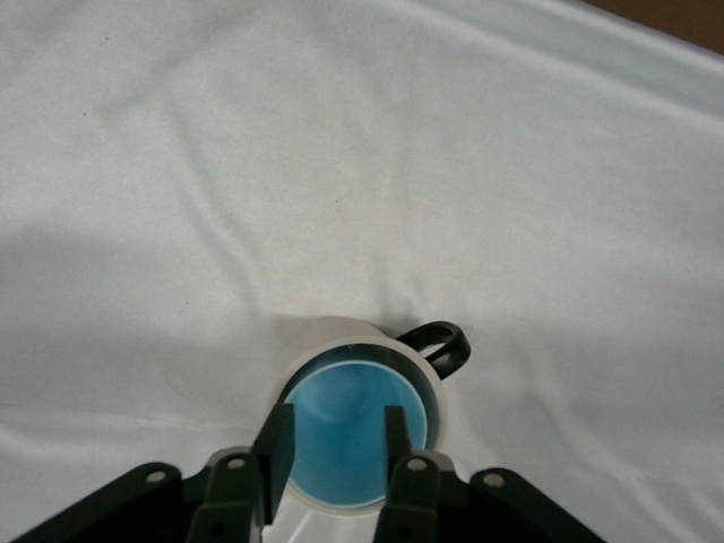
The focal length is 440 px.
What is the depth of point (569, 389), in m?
0.329
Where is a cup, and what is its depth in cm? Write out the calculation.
Pixel: (351, 475)
Edge pixels: (330, 513), (383, 334)
Span in pixels = sqrt((383 - 330)**2 + (513 - 334)**2) = 187 px
Real span ~ 8.5 cm
Depth = focal length * real span / span in pixels = 440 * 8.5 / 187 = 20.0 cm
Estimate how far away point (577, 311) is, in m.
0.326
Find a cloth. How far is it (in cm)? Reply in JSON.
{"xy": [230, 172], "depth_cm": 28.0}
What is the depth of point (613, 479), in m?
0.340
